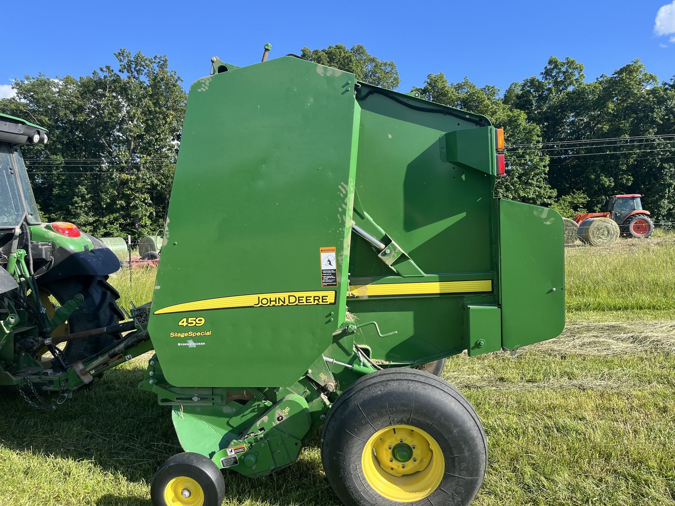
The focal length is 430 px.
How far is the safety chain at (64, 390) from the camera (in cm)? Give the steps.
Edge pixels: (67, 379), (58, 404)
Real size ≈ 20.6 cm
Size in the image = √((67 - 58)² + (404 - 379)²) = 27 px
Depth = focal length × real size / size in the image = 430 × 20.6 / 27 = 328.1 cm
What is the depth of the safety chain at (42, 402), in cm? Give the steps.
Edge pixels: (28, 382), (56, 408)
Real size ≈ 31.4 cm
Size in the image = √((56 - 28)² + (408 - 382)²) = 38 px
Depth = focal length × real size / size in the image = 430 × 31.4 / 38 = 355.3 cm
